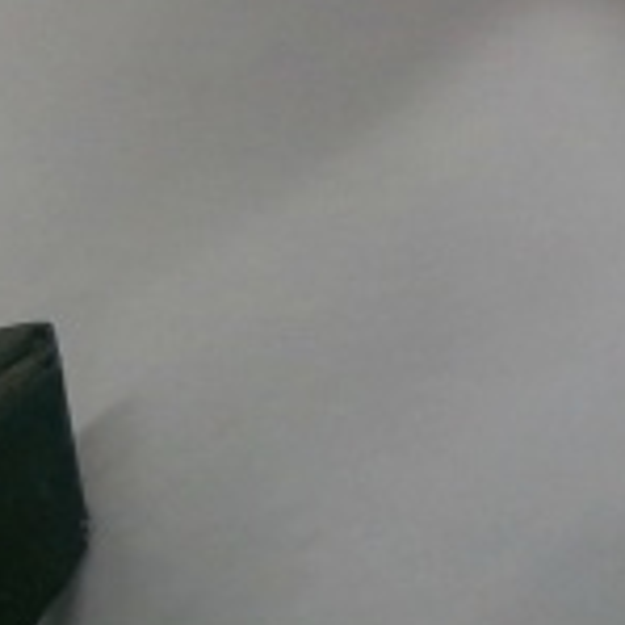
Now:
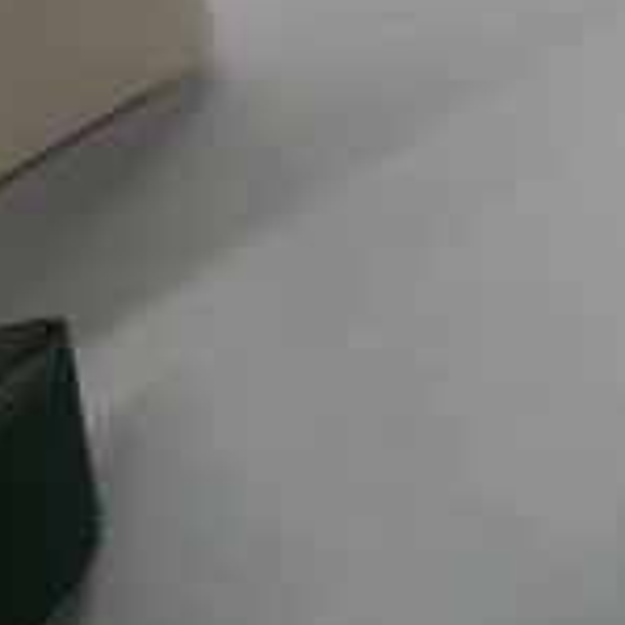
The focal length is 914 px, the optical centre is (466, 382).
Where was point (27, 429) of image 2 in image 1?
on the gripper
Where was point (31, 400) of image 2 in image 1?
on the gripper
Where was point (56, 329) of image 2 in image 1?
on the gripper
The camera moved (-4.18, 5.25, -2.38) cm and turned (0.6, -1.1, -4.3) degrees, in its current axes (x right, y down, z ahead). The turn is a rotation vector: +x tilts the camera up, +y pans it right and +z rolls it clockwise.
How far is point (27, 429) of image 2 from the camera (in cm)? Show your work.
Same point in image 1: it moves with the camera, so can't triangulate
Depth by eye ≈ 7.4 cm
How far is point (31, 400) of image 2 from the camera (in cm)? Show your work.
Same point in image 1: it moves with the camera, so can't triangulate
Depth by eye ≈ 7.5 cm
